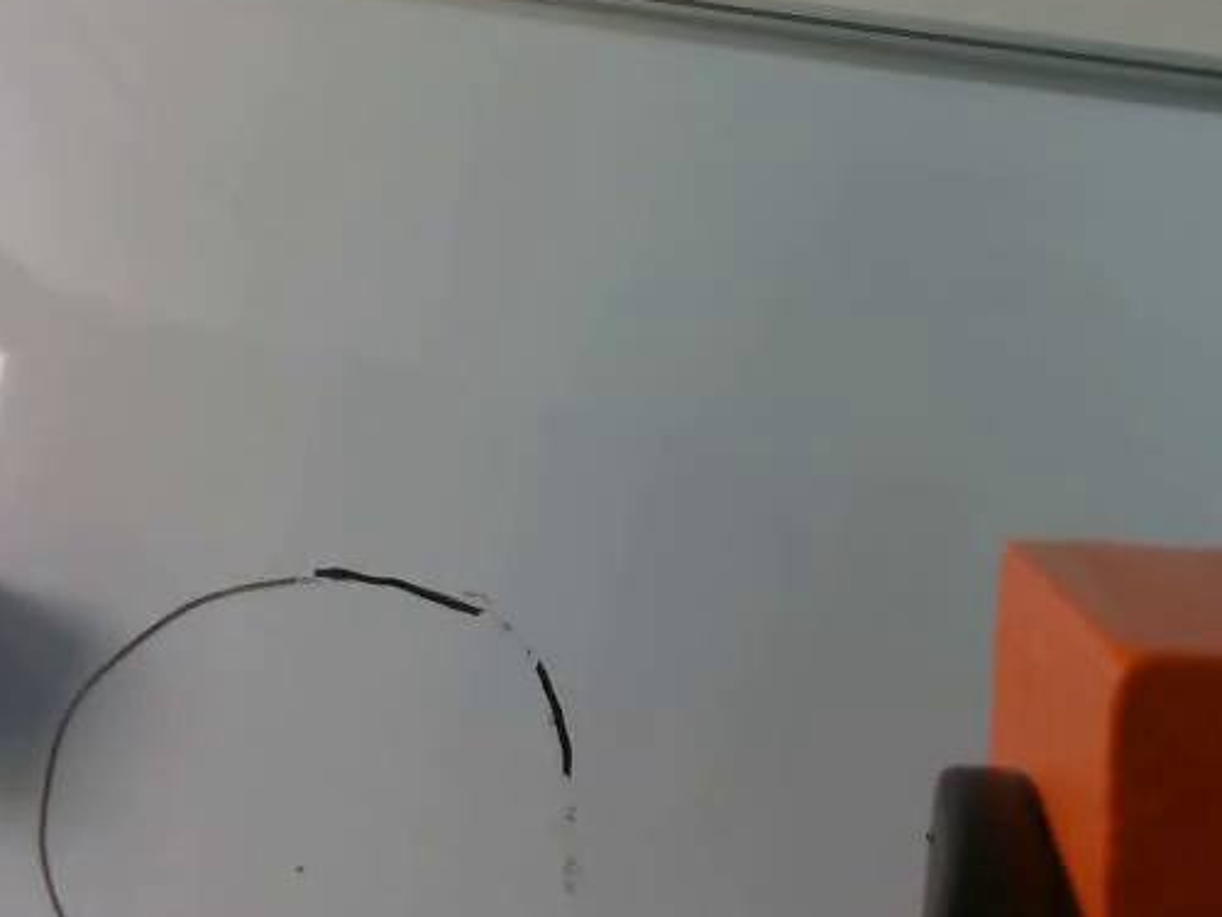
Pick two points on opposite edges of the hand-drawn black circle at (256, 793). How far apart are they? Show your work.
Actual span: about 13.7 cm
Edge pixels: (42, 793), (573, 793)
Span in the image = 573 - 42 = 531 px
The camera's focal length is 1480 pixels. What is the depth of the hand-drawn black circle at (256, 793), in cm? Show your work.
Depth = focal length * actual span / span in the image = 1480 * 13.7 / 531 = 38.2 cm
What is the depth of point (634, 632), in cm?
38.2
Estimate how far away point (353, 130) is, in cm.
43.2
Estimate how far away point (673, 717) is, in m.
0.375
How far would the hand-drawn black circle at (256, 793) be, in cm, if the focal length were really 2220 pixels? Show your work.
Depth = focal length * actual span / span in the image = 2220 * 13.7 / 531 = 57.3 cm
